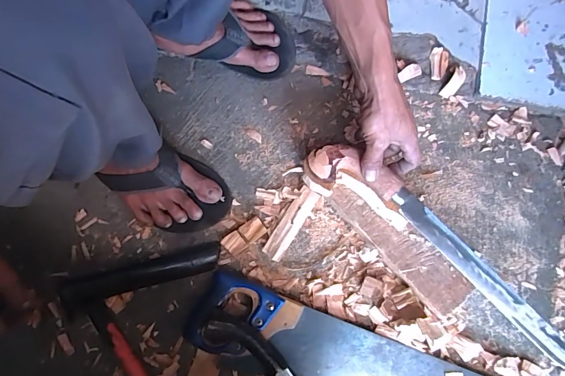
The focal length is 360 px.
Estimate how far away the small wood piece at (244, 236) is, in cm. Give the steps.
Endpoints: (225, 249), (262, 223)
Actual size ~ 6.7 cm
Size in the image = sqrt((262 - 225)**2 + (249 - 223)**2) = 45 px
Depth = focal length * actual size / size in the image = 360 * 6.7 / 45 = 53.6 cm
